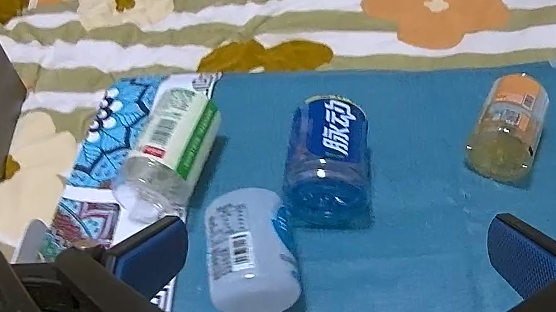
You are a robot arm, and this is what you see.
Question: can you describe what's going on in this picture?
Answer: four plastic bottles or containers are lying or standing on a teal cloth, which is spread over a striped, flowery fabric. one has a green and white label, one is blue, one is whitish and one has an orange label. dark gripper fingers with blue pads reach in from the bottom corners.

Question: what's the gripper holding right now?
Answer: it doesn't seem to be holding anything, its fingers are open.

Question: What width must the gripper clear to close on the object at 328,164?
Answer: My estimate is 6.2 centimeters.

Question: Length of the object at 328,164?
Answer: I make the object at 328,164 about 10.3 centimeters.

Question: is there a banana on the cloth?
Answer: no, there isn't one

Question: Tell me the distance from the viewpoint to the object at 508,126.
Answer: Close to 34.6 centimeters.

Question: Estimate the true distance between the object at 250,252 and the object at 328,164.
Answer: Somewhere around 8.4 centimeters.

